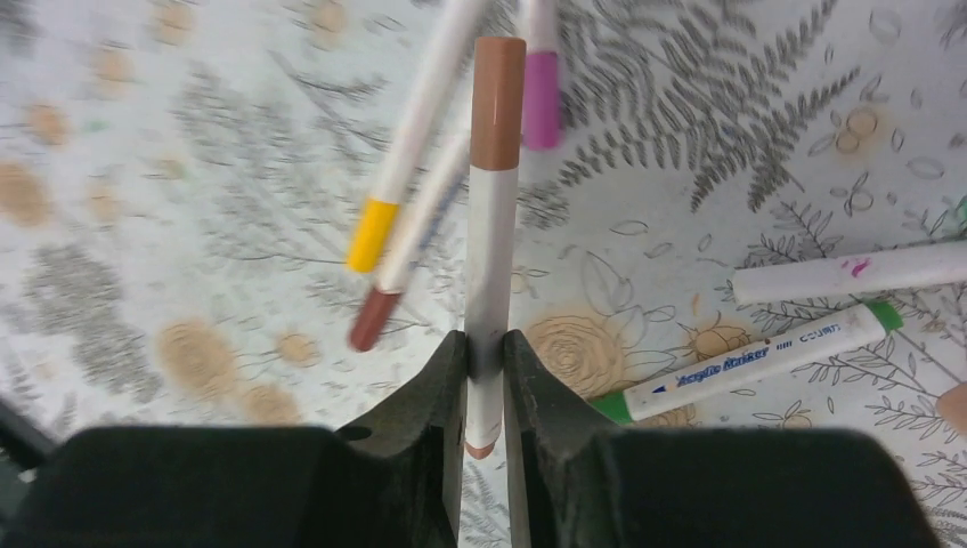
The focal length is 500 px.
**Question:** What length does the brown end cap at (502, 51) have? Don't use digits.
**Answer:** one inch

